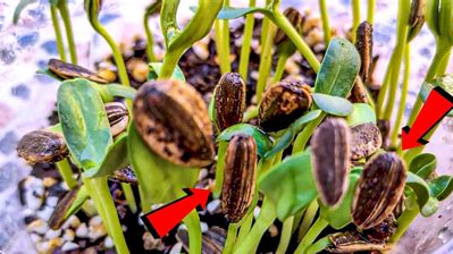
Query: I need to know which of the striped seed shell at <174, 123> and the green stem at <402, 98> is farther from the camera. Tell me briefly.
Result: The green stem is more distant.
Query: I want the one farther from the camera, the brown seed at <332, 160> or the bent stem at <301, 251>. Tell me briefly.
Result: It's the bent stem.
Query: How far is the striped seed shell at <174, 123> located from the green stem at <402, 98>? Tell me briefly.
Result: Around 0.088 m.
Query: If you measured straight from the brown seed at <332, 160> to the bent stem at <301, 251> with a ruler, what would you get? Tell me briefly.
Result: Approximately 0.048 m.
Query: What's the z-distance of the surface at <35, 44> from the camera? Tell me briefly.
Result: 0.227 m, roughly.
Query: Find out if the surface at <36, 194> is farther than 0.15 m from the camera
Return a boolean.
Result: true
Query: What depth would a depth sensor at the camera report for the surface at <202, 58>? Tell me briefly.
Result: 0.235 m from the camera.
